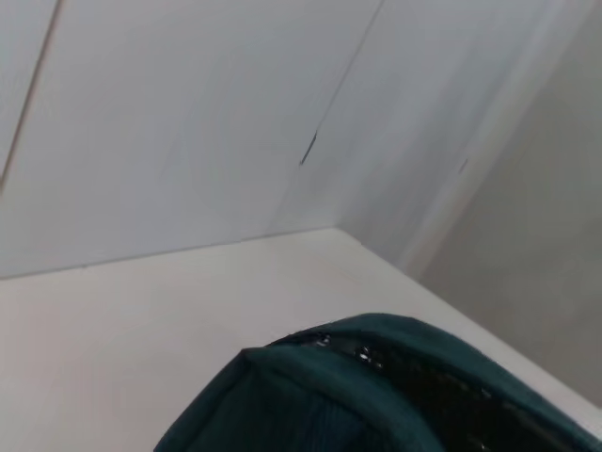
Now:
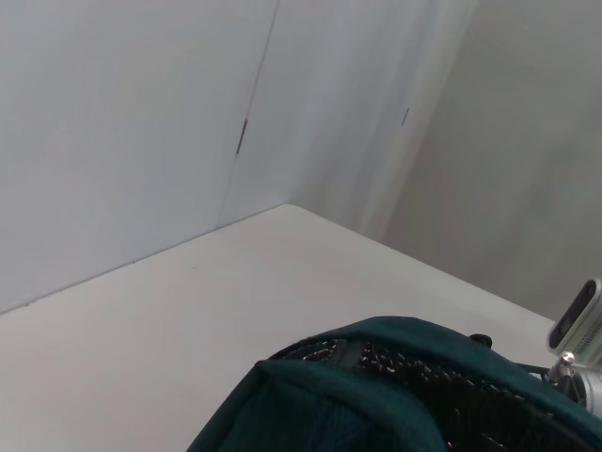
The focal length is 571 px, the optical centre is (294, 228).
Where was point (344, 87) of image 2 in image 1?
[411, 124]
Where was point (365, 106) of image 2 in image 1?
[427, 148]
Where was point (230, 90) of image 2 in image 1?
[307, 105]
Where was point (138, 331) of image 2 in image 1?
[179, 314]
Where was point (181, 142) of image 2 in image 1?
[252, 144]
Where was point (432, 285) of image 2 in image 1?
[464, 334]
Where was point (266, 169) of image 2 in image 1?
[322, 188]
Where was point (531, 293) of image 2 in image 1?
[560, 367]
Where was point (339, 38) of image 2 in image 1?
[416, 76]
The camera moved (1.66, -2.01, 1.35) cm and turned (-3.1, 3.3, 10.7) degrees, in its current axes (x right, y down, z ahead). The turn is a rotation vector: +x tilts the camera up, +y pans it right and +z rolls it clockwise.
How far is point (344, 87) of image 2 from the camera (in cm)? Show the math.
In image 1: (411, 124)
Lens distortion: small
With the camera's turn undone = (411, 124) rotated by (3.1, -3.3, -10.7) degrees = (354, 76)
Shift in y = 76 - 87 = -11 px
Pixels from centre = 76 - 228 = -152 px
Depth = (focal length · move down - pixels from centre · move ahead) / shift = (571 · (-2.01) - (-152) · 1.35) / (-11) = (-1147.71 - (-205.2)) / (-11) = -942.51 / (-11) = 85.7 cm
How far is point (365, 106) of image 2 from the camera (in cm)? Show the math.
In image 1: (427, 148)
Lens distortion: small
With the camera's turn undone = (427, 148) rotated by (3.1, -3.3, -10.7) degrees = (374, 97)
Shift in x = 374 - 365 = 9 px, too small to triangulate
Depth ≈ 96.9 cm
